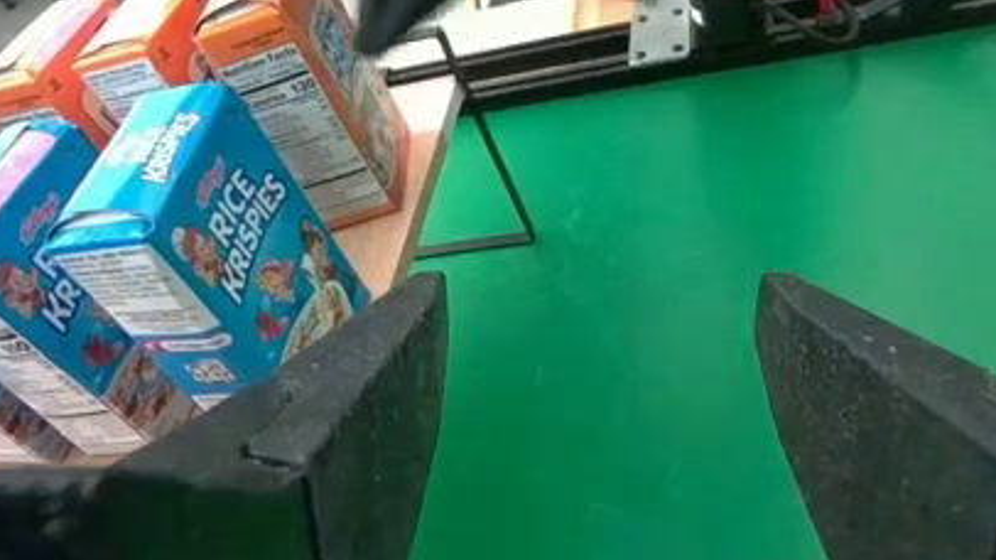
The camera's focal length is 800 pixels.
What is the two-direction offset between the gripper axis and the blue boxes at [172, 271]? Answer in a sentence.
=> Move the gripper 4.7 inches to the left and 2.2 inches down.
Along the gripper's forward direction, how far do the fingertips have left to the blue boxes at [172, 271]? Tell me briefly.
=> About 4.6 inches, forward only.
